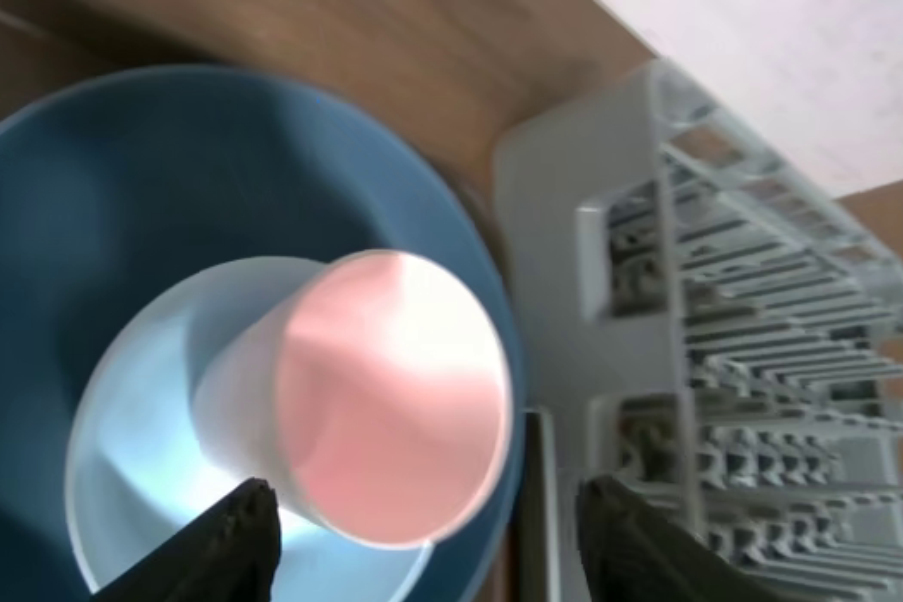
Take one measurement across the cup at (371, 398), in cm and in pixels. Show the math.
Real span ≈ 7.4 cm
Endpoints: (298, 511), (452, 274)
Apparent span = sqrt((452 - 298)^2 + (511 - 274)^2) = 283 px
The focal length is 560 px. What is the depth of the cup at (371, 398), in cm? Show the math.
Distance = focal length * real span / apparent span = 560 * 7.4 / 283 = 14.6 cm
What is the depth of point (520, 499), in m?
0.27
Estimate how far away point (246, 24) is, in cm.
24.3
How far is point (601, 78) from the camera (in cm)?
43.3
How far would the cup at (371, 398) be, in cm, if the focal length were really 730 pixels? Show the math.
Distance = focal length * real span / apparent span = 730 * 7.4 / 283 = 19.1 cm
